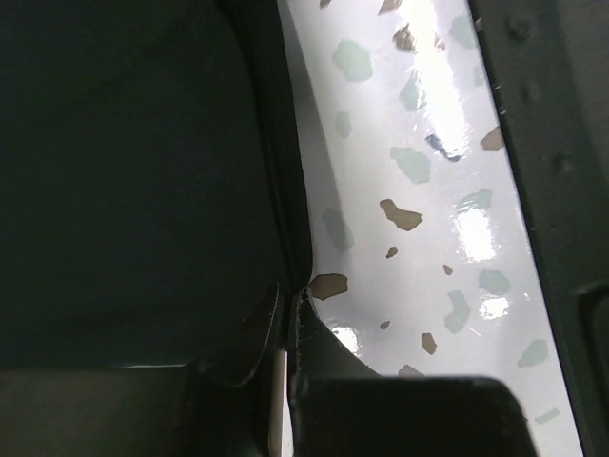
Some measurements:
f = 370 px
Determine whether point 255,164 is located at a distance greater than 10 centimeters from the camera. Yes.
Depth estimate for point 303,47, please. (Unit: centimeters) 16.3 centimeters.
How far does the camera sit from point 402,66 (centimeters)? 15.6 centimeters.
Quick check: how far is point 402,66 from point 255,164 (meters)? 0.077 meters.
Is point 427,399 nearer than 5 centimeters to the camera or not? Yes.
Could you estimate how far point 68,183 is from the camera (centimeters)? 19.5 centimeters.
